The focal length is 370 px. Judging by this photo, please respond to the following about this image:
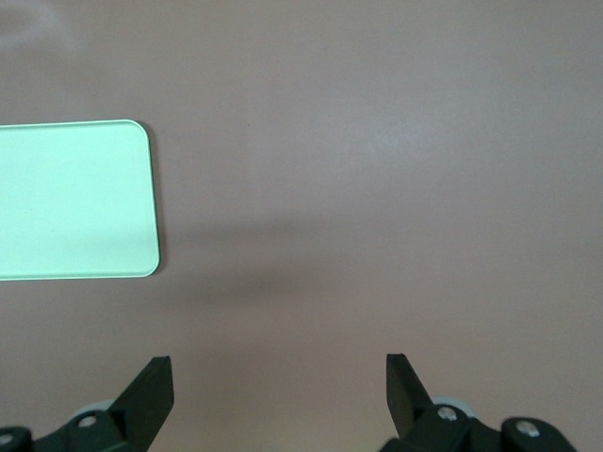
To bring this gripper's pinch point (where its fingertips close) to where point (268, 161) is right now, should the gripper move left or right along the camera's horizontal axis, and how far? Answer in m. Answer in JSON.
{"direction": "left", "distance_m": 0.048}

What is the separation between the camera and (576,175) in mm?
574

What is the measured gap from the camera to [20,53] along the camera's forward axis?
23.38 inches

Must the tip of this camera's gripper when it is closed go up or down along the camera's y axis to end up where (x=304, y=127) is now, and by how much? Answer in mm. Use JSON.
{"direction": "up", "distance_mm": 221}

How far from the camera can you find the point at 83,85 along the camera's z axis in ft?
1.954

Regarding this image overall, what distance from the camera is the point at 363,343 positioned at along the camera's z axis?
0.634 meters

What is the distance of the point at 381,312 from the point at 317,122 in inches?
13.15

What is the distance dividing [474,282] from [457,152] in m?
0.219

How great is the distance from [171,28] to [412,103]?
40.1 centimetres

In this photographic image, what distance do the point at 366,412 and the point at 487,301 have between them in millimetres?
290

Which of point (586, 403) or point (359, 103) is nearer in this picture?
point (359, 103)

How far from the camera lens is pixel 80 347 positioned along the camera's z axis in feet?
2.184

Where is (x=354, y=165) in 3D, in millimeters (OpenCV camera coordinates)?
(82, -101, 591)

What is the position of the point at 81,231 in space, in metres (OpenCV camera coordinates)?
(-0.387, 0.006, 0.629)

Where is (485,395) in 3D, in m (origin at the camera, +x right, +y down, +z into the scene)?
(0.320, 0.295, 0.636)

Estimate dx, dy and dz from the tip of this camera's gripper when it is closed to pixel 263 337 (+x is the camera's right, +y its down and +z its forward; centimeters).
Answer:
(-6.1, 13.5, 47.9)

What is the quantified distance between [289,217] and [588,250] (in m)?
0.491

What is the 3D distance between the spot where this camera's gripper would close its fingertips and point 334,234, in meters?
0.452

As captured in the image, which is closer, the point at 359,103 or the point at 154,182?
the point at 359,103

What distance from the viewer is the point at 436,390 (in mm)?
640

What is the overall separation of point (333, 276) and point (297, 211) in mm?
126

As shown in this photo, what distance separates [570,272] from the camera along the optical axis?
0.596 m

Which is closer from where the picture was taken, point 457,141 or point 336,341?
point 457,141

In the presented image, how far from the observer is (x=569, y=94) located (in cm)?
55.7

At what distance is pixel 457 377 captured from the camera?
0.634 meters
